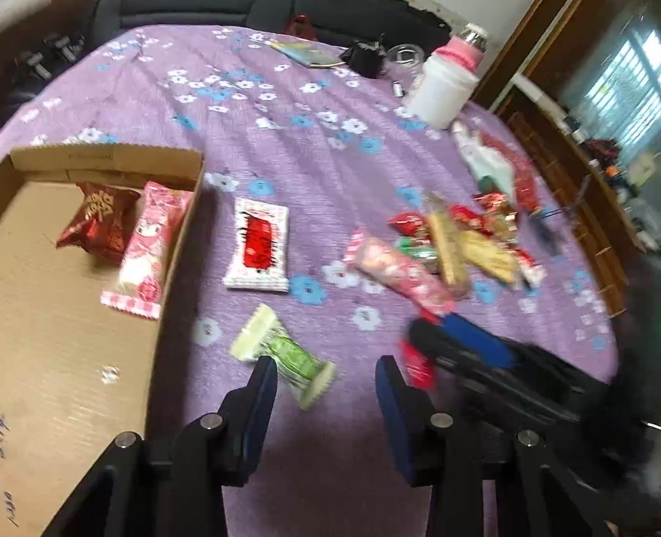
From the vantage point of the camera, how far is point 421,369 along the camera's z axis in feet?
0.61

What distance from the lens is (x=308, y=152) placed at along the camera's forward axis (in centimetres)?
26.5

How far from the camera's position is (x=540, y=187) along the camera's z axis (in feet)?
1.47

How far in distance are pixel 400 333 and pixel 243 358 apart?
0.11 m

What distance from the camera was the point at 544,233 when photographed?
373 mm

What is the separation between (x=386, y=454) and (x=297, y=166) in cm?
23.3

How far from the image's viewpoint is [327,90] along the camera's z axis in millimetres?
358

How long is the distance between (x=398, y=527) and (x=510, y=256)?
0.27 meters

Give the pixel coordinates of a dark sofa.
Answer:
(256,3)

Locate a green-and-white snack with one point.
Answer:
[289,356]

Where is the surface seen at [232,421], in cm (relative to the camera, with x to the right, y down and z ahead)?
(-2.8, 4.4, 7.5)

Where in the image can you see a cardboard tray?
[37, 336]

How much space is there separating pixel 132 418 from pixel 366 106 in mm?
417

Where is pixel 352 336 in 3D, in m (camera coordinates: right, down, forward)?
(0.014, 0.044, 0.187)

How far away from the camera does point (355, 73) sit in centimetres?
43.1

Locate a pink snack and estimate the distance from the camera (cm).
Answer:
(149, 249), 14.7 cm

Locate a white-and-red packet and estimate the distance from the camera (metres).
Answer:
(259,245), 0.187 metres

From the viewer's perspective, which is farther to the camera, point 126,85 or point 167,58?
point 167,58

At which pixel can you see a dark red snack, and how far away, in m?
(99, 222), 0.139 m

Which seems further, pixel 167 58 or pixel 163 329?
pixel 167 58

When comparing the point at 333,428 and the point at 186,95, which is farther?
the point at 186,95

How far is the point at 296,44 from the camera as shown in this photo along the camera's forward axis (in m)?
0.43

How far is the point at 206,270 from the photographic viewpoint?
17.8 cm
